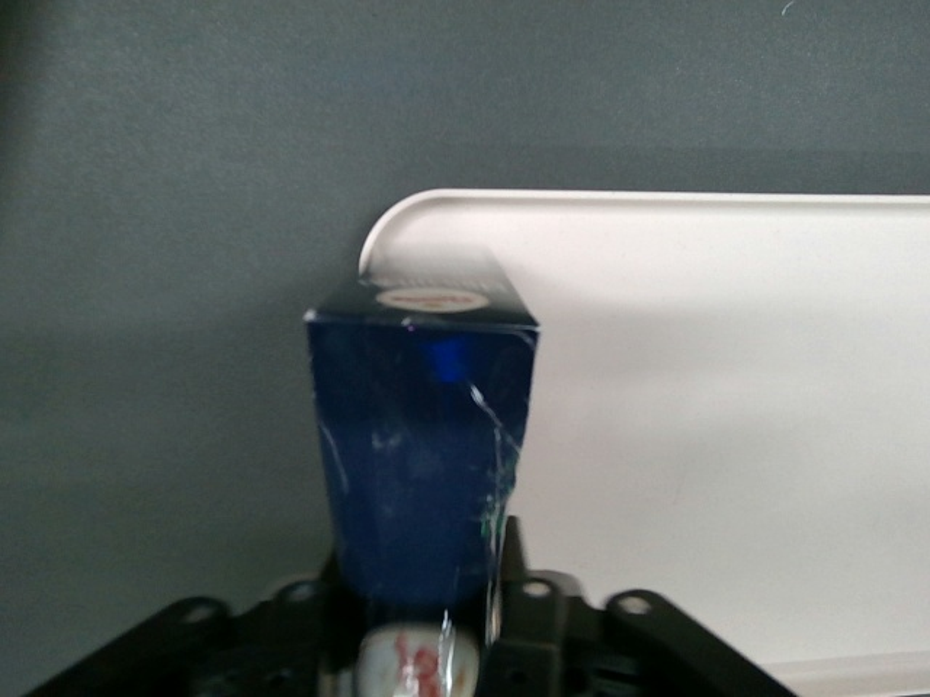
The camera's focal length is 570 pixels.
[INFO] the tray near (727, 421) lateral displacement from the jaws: right: 13.3 cm
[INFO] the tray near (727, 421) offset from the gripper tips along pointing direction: 10.0 cm
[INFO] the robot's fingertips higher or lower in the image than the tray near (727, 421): lower
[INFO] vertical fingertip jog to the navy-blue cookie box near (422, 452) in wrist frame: up: 4.4 cm
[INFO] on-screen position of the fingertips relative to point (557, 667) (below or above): above
